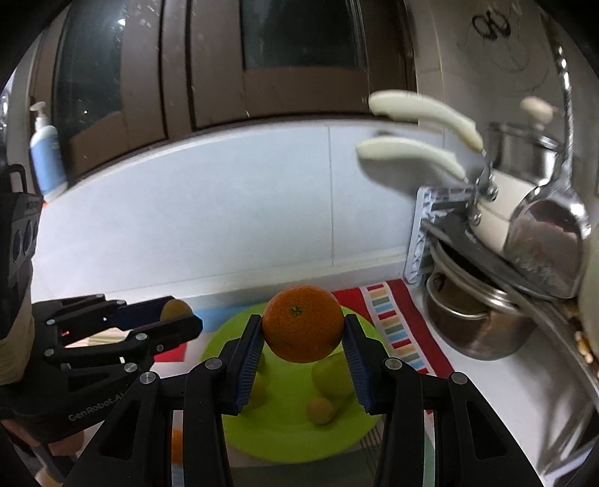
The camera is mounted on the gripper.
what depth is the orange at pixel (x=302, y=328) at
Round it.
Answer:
4 in
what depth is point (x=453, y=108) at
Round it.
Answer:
9 in
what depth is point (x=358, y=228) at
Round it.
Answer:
13 in
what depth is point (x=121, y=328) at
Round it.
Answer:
5 in
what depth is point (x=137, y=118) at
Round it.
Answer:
9 in
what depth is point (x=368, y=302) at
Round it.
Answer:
13 in
